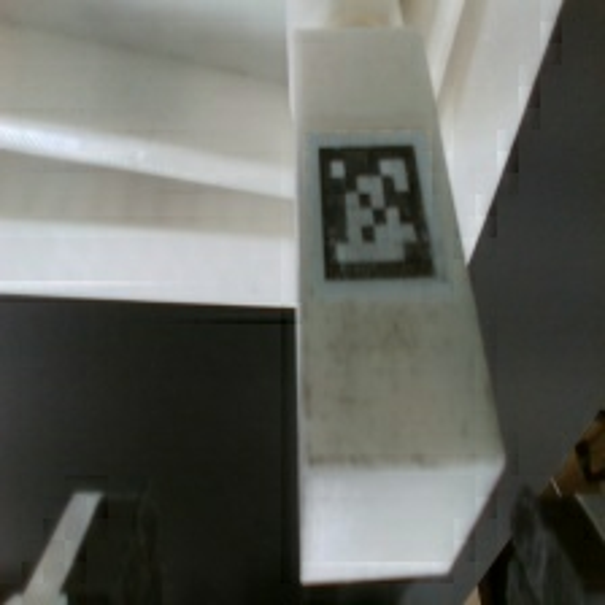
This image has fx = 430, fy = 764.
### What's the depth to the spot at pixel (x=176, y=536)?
0.302 metres

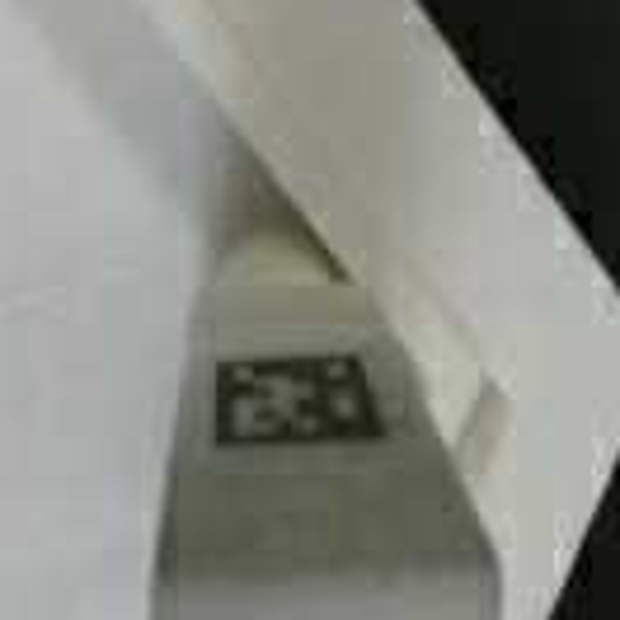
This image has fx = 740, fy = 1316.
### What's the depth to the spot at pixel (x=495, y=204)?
0.131 metres

